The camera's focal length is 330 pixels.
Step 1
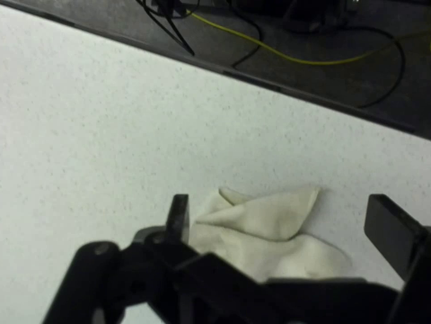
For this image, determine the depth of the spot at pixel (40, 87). 381 mm
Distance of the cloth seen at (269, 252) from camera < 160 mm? No
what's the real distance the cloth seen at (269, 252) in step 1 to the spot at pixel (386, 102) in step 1 1083 mm
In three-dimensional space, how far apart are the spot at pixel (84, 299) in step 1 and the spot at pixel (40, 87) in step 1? 360 mm
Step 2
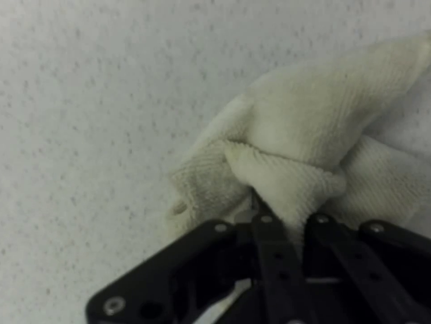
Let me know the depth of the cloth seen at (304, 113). 139 mm
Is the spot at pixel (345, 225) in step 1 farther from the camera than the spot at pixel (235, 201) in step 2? Yes
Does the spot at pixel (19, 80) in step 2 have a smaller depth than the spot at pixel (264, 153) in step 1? Yes
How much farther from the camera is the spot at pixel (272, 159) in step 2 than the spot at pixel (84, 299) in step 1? 55 mm
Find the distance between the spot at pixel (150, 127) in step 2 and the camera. 171 mm
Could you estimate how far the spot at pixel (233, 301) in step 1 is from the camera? 80 mm
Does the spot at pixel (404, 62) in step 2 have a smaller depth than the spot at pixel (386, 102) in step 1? Yes
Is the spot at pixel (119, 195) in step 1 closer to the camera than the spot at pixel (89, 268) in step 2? No
